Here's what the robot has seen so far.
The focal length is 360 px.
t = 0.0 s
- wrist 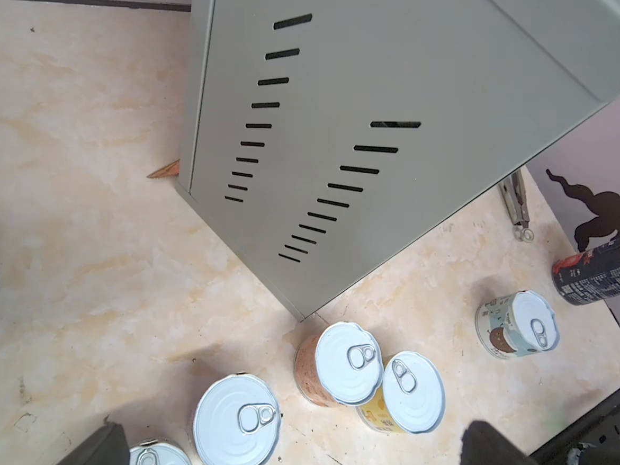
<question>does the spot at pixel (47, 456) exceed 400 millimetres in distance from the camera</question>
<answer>no</answer>
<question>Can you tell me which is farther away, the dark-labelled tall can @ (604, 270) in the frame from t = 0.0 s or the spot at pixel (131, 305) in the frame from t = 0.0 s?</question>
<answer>It would be the dark-labelled tall can @ (604, 270) in the frame from t = 0.0 s.</answer>
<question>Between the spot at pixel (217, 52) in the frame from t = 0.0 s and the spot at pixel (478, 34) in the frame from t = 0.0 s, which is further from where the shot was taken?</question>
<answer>The spot at pixel (217, 52) in the frame from t = 0.0 s is more distant.</answer>
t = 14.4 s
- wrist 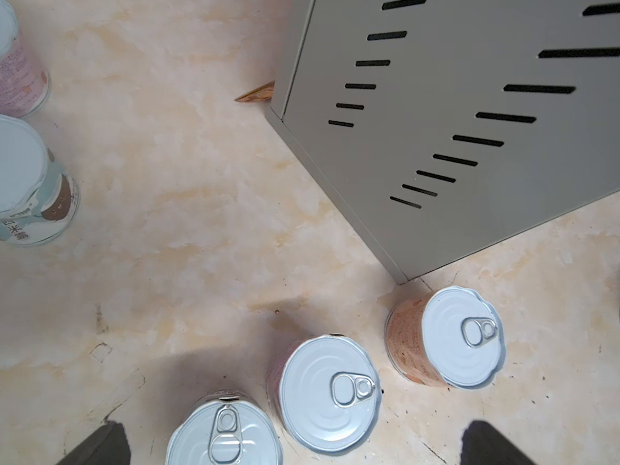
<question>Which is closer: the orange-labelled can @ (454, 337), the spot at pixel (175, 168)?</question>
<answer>Closer: the orange-labelled can @ (454, 337)</answer>
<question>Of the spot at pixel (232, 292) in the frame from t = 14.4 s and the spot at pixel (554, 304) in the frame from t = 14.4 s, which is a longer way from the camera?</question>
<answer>The spot at pixel (554, 304) in the frame from t = 14.4 s sits farther back.</answer>
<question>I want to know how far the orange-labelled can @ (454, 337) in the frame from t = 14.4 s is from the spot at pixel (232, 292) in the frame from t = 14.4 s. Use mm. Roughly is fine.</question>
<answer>Roughly 184 millimetres.</answer>
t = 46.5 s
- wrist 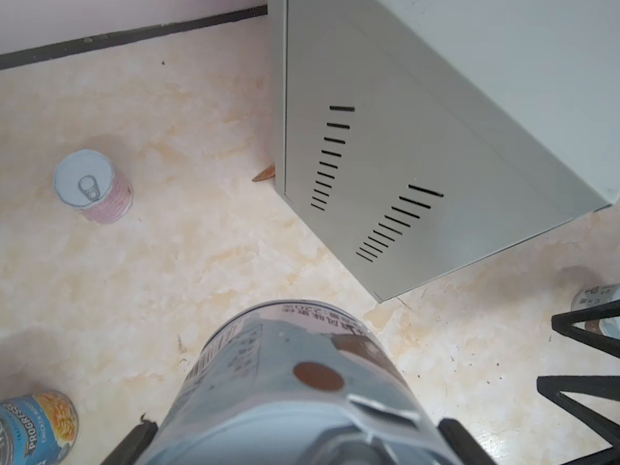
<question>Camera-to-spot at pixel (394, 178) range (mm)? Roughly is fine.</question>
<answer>About 256 millimetres.</answer>
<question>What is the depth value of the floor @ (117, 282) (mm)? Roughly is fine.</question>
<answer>Close to 461 millimetres.</answer>
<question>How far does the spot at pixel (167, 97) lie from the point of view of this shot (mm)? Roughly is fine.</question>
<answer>Approximately 539 millimetres.</answer>
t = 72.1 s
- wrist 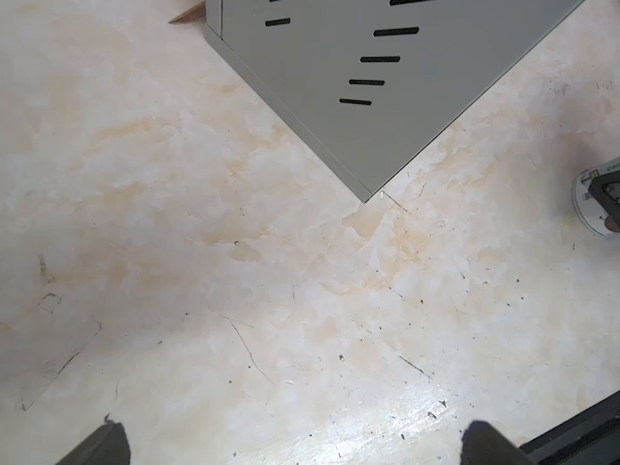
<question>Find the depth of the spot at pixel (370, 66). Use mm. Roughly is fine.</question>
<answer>Around 225 millimetres.</answer>
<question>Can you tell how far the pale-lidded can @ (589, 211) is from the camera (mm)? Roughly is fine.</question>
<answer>About 385 millimetres.</answer>
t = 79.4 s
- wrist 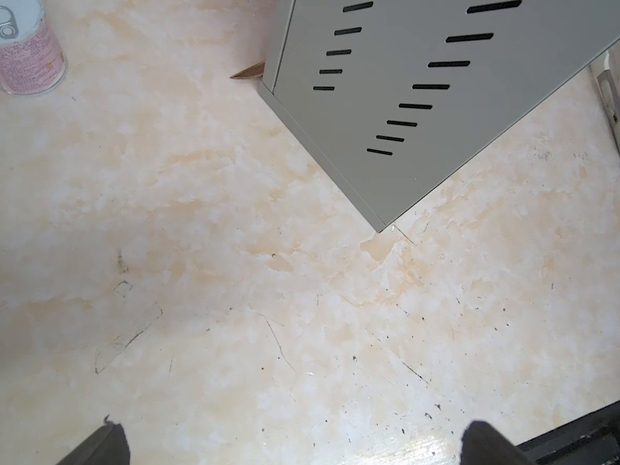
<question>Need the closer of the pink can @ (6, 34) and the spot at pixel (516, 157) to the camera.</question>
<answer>The pink can @ (6, 34) is nearer the lens.</answer>
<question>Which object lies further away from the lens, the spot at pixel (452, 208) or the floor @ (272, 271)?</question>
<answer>The spot at pixel (452, 208) is further.</answer>
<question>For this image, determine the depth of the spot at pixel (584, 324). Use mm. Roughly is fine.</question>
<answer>About 442 millimetres.</answer>
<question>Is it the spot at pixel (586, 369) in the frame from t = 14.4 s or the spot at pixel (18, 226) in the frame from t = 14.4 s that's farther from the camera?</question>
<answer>The spot at pixel (586, 369) in the frame from t = 14.4 s is deeper.</answer>
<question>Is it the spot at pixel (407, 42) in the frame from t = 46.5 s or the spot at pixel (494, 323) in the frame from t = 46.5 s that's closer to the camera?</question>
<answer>I'd say the spot at pixel (407, 42) in the frame from t = 46.5 s.</answer>
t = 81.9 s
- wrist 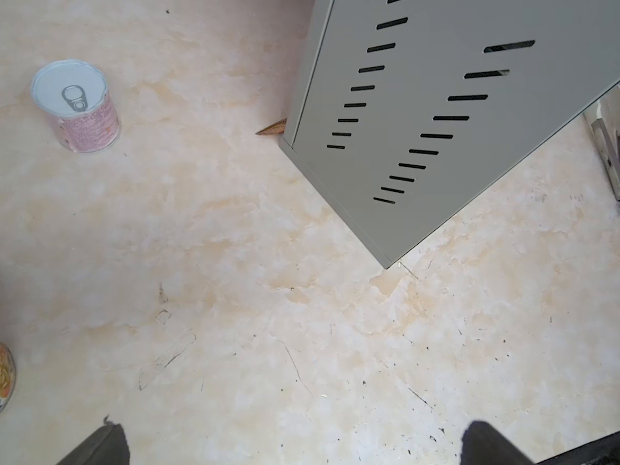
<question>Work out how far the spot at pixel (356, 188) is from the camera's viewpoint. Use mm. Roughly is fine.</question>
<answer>Roughly 405 millimetres from the viewpoint.</answer>
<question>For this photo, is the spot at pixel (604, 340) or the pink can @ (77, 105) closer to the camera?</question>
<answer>The nearer one is the pink can @ (77, 105).</answer>
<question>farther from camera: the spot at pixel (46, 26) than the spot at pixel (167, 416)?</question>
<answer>yes</answer>
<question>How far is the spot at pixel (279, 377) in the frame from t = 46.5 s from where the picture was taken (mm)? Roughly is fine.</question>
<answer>I'd say 70 millimetres.</answer>
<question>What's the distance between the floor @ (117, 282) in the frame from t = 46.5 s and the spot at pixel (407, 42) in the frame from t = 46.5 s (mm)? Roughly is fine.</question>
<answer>It comes to 444 millimetres.</answer>
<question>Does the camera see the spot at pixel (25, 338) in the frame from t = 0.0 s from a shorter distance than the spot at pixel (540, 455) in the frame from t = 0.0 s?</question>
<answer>yes</answer>
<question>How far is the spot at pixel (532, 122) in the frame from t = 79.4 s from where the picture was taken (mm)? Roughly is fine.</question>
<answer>Looks like 531 millimetres.</answer>
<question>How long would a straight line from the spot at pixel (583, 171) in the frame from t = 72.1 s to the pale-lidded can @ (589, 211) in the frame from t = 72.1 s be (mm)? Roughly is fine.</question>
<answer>That's roughly 49 millimetres.</answer>
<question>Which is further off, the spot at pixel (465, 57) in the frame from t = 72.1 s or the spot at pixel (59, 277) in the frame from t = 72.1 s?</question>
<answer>The spot at pixel (59, 277) in the frame from t = 72.1 s is the more distant one.</answer>
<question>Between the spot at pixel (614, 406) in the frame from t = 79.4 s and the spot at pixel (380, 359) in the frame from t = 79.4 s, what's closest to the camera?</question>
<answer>It's the spot at pixel (380, 359) in the frame from t = 79.4 s.</answer>
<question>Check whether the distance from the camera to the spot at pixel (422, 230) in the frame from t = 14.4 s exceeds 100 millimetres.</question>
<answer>yes</answer>
